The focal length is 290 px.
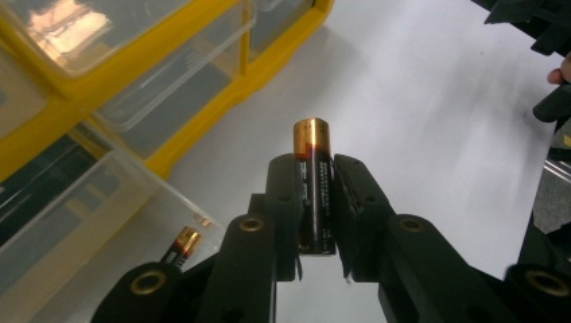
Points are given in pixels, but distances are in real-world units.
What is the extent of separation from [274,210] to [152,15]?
126mm

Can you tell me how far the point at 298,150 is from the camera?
0.096 meters

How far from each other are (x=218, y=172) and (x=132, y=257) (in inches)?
3.49

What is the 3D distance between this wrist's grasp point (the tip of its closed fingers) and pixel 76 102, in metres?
0.106

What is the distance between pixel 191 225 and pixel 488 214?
268 mm

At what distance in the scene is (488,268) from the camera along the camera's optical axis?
253 millimetres

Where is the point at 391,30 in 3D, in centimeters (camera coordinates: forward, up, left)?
(34.6, 15.7, -12.6)

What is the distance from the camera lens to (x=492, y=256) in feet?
0.847

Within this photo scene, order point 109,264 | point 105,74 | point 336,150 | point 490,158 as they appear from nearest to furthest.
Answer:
point 105,74
point 109,264
point 336,150
point 490,158

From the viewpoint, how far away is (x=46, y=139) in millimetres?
124

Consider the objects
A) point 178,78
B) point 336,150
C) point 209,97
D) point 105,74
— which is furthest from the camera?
point 336,150

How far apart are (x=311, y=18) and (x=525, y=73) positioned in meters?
0.276

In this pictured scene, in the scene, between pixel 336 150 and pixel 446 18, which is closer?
pixel 336 150

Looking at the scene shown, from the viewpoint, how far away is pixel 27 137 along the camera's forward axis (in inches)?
4.58

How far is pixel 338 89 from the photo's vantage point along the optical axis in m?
0.300

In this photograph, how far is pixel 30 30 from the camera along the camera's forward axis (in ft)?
0.335

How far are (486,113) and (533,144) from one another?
0.059m

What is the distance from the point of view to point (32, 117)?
0.118 meters

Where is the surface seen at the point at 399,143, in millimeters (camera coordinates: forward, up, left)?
(287, 18, -112)

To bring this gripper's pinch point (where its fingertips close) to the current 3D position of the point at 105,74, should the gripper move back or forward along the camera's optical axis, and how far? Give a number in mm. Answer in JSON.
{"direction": "forward", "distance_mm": 19}

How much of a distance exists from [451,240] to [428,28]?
255 millimetres

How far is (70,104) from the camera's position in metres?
0.124

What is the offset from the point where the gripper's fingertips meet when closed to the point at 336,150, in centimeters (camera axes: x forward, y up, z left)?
(16.0, 1.8, -3.7)

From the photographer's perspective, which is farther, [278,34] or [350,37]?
[350,37]

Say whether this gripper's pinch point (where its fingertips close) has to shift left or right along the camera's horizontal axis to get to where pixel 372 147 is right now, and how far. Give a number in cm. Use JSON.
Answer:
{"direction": "right", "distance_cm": 7.4}

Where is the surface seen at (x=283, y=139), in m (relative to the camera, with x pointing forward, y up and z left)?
(0.268, 0.021, 0.002)

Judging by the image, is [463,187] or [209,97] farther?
[463,187]
